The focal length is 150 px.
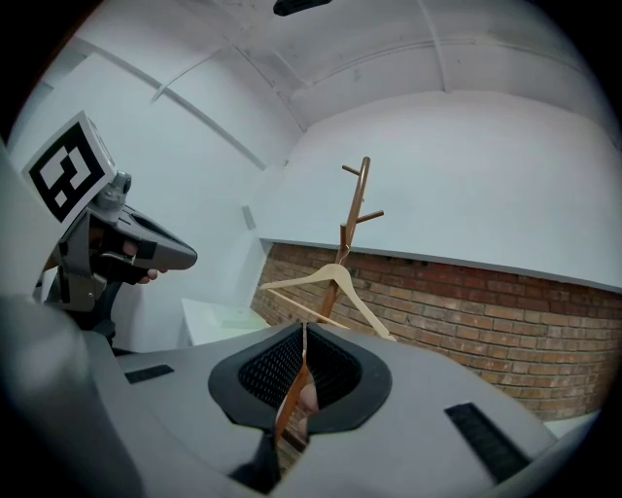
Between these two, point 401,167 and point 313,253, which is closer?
point 401,167

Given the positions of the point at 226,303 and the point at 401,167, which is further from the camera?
the point at 226,303

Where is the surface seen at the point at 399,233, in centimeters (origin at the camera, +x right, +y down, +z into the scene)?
(41.8, -6.9, 62.3)

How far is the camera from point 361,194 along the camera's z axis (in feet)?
1.581

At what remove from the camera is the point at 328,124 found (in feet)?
4.555

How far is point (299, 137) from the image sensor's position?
1.540 metres

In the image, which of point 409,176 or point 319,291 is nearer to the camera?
point 409,176

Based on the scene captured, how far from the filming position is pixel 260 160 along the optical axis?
1250 millimetres

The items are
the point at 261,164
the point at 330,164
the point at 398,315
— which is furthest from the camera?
the point at 261,164

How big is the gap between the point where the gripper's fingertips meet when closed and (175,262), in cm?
14.0

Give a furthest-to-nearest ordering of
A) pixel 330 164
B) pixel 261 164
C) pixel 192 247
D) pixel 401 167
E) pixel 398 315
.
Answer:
pixel 261 164 > pixel 330 164 > pixel 192 247 > pixel 401 167 > pixel 398 315

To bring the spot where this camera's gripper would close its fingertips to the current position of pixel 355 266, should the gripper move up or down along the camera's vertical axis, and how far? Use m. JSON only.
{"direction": "down", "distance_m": 0.055}

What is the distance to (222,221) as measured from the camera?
1.101 metres

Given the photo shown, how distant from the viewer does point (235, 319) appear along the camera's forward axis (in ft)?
2.662

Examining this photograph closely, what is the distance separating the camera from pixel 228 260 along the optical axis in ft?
3.821

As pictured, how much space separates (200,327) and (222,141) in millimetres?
1355

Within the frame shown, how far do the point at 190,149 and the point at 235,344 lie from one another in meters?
1.383

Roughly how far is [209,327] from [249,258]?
2.398 ft

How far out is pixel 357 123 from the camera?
111.4 cm

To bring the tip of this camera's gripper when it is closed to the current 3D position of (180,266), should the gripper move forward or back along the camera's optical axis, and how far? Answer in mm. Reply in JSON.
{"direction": "forward", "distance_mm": 20}

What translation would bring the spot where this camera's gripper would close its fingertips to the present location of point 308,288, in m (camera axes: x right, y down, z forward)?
(-0.005, 0.219, 0.879)

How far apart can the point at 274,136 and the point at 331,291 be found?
1.629 m

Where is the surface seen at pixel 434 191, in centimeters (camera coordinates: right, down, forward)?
(61.4, -28.4, 56.8)

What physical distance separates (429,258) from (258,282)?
133.6 cm

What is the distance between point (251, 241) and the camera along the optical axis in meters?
1.305

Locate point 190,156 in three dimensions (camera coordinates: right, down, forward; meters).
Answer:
(-0.902, -0.695, 0.806)

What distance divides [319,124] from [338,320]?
210.3cm
